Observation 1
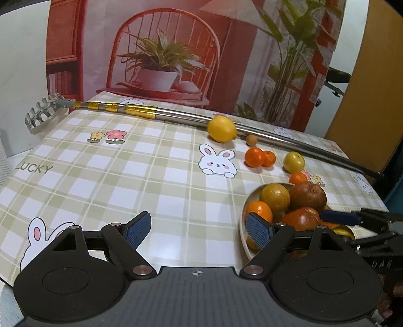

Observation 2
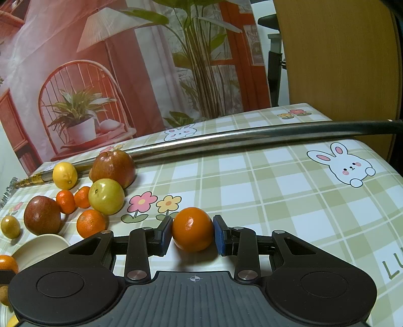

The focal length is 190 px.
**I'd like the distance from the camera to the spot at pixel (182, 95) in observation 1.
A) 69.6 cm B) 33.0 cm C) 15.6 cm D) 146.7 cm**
A

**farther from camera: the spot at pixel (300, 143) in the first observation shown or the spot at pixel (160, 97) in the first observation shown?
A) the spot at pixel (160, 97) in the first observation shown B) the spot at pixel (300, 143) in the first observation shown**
A

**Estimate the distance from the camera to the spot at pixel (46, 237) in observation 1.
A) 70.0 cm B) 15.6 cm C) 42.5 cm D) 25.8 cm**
B

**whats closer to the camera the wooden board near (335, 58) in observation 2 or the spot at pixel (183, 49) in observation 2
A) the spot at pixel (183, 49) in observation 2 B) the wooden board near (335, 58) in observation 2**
B

